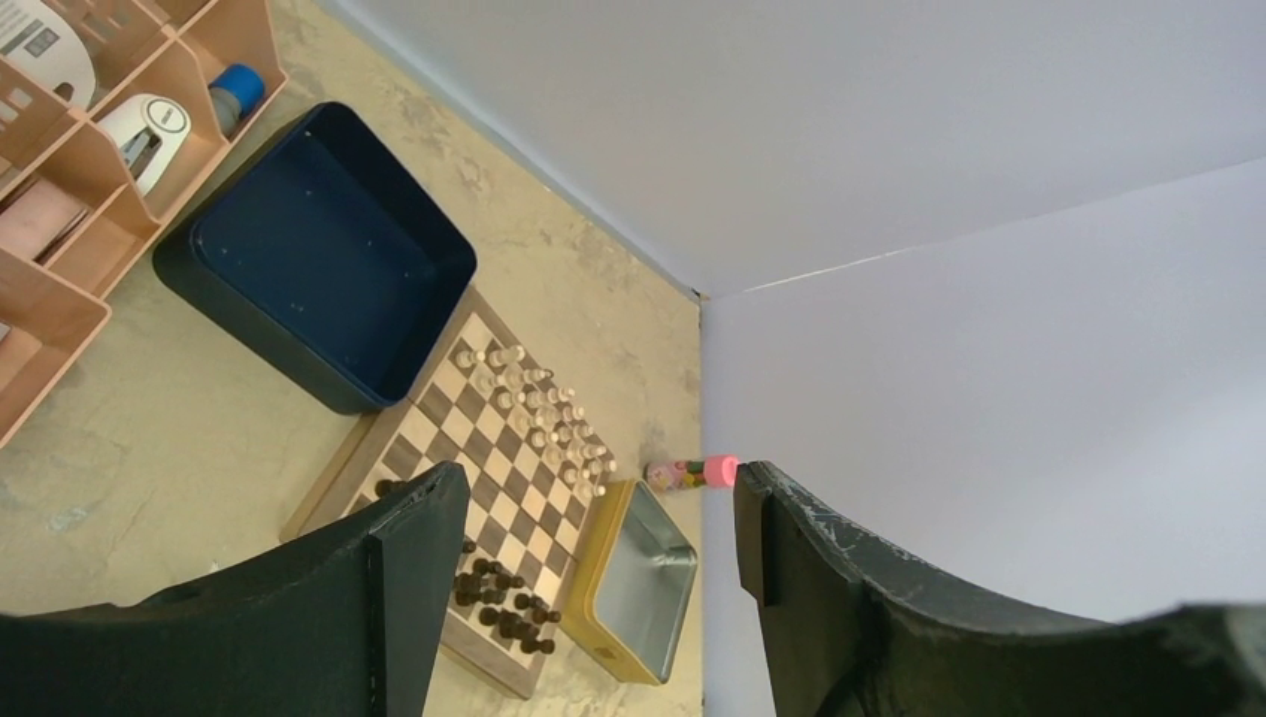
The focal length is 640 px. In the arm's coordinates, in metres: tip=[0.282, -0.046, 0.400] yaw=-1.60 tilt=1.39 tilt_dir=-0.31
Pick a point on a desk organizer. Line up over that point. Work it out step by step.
Desk organizer: pixel (47, 320)
Going straight down, the gripper lands at: (17, 565)
Error right in the picture ≈ -0.037 m (measured parallel to the ground, though from here the point appears right of the landing spot)
Error up in the picture ≈ 0.118 m
Picture right, in the arm's axes = (cos(yaw), sin(yaw)) = (cos(-1.60), sin(-1.60)) = (-0.029, -1.000)
Picture up, in the arm's axes = (-sin(yaw), cos(yaw)) = (1.000, -0.029)
Move = error right × picture right + error up × picture up = -0.037 × (-0.029, -1.000) + 0.118 × (1.000, -0.029) = (0.119, 0.034) m
Goal = tip + move = (0.282, -0.046) + (0.119, 0.034) = (0.401, -0.012) m
Distance to move = √(0.119² + 0.034²) = 0.124 m
Lined up already (within 0.02 m)? 0.124 ≥ 0.02, so no
